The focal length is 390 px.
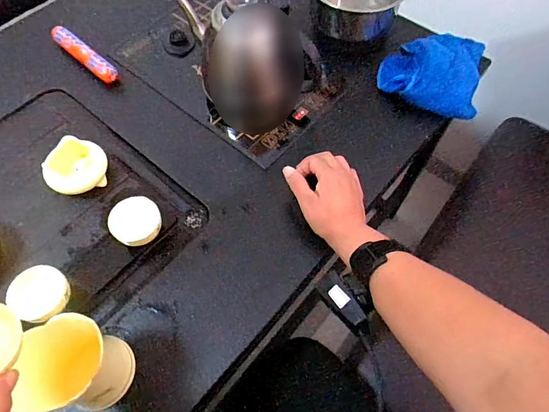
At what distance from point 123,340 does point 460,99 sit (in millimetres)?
566

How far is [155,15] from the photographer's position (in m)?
0.695

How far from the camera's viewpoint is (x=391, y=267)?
1.275 feet

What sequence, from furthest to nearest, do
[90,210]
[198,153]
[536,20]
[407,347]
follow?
[536,20]
[198,153]
[90,210]
[407,347]

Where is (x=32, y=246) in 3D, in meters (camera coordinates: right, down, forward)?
(-0.307, 0.052, 0.495)

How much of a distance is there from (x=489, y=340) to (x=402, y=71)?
0.451 metres

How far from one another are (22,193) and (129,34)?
32.9 centimetres

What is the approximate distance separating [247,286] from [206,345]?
3.25 inches

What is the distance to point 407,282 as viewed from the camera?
0.366 metres

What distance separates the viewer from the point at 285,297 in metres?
0.467

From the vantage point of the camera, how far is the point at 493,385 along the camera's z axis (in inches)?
11.07

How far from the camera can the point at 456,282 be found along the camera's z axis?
14.03 inches

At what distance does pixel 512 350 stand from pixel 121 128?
1.853 ft

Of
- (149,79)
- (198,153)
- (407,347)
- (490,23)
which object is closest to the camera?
(407,347)

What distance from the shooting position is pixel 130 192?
0.534 metres

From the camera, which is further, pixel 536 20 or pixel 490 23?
pixel 490 23

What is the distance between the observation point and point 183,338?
0.449 meters

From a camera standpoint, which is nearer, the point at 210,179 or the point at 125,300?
the point at 125,300

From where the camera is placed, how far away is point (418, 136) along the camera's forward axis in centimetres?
62.6

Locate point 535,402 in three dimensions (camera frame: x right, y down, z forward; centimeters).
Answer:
(17.3, 13.0, 25.9)

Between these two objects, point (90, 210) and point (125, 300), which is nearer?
point (125, 300)

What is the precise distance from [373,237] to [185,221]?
245mm

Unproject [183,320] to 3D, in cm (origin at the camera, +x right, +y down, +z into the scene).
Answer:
(-10.7, 13.5, 45.7)
